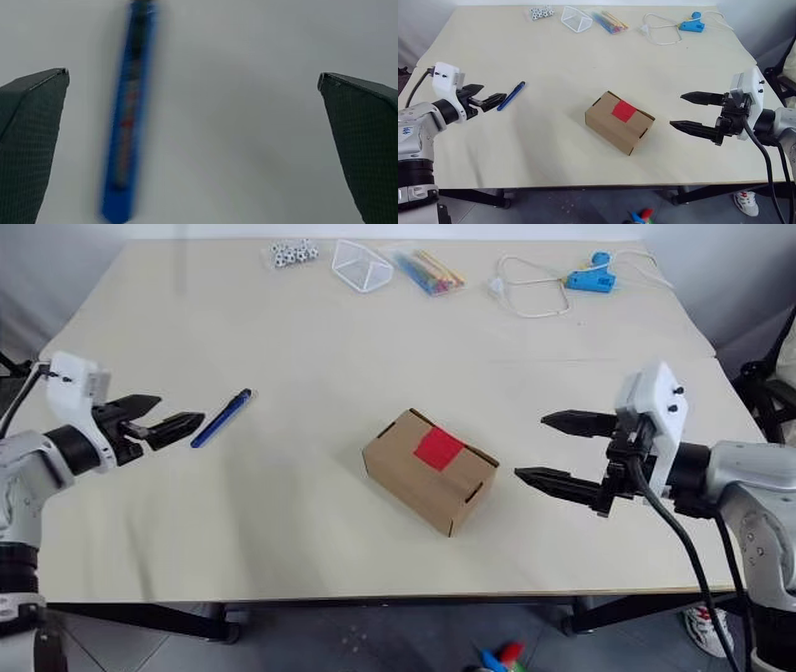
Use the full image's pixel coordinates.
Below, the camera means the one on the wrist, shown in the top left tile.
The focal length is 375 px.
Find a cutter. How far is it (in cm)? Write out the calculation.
Location: (127, 107)
Opposite edges: (114, 106), (145, 110)
Apparent size = sqrt((145 - 114)^2 + (110 - 106)^2) = 31 px
Actual size ≈ 1.6 cm
Depth = focal length * actual size / apparent size = 375 * 1.6 / 31 = 19.4 cm
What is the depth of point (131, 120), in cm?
18.3
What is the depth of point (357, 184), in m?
0.08
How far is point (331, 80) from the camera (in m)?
0.10
